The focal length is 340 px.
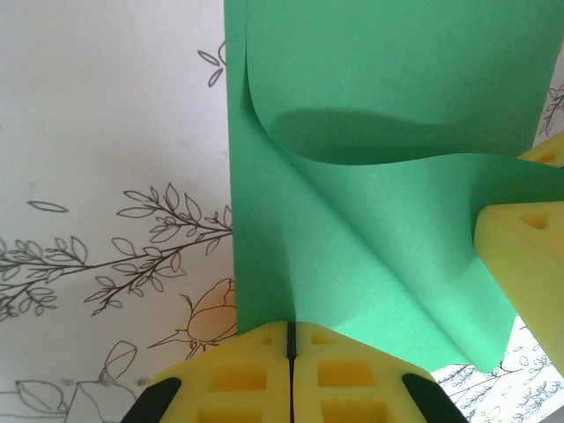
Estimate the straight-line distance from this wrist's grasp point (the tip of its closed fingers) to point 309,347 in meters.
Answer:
0.021

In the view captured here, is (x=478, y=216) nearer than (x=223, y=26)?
No

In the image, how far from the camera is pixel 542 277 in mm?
70

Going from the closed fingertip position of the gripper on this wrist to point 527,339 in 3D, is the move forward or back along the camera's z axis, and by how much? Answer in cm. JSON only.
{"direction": "forward", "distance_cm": 6.2}

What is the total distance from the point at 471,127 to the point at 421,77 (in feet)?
0.077

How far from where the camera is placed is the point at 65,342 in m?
0.070

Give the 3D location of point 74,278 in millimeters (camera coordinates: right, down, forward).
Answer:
(-41, 13, 67)

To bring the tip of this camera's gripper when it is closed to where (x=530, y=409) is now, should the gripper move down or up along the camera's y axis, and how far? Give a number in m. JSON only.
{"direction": "down", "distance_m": 0.073}

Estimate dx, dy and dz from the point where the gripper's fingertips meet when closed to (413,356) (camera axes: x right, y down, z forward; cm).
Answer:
(4.3, 1.6, 2.4)

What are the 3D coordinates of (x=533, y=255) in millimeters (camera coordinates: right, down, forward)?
(52, 9, 71)

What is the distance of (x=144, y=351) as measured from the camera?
3.08 inches

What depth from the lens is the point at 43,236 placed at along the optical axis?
6.2cm

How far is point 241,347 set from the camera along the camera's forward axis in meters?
0.075

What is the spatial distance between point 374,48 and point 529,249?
54 millimetres

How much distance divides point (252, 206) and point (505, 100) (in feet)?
0.259

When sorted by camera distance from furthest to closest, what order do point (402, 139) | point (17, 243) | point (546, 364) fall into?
1. point (546, 364)
2. point (402, 139)
3. point (17, 243)

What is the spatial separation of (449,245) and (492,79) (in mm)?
46

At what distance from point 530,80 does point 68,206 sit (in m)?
0.122

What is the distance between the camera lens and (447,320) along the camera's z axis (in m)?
0.109

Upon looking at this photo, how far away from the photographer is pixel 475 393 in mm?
153

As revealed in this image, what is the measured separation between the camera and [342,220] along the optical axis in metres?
0.087

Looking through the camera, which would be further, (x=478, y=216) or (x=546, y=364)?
(x=546, y=364)

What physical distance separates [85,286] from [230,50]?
2.14 inches

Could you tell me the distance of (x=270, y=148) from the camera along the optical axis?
74 mm

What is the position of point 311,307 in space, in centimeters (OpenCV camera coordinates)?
(0.7, 2.6, 9.3)

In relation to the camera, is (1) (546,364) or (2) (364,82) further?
(1) (546,364)

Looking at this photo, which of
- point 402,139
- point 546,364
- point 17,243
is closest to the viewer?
point 17,243
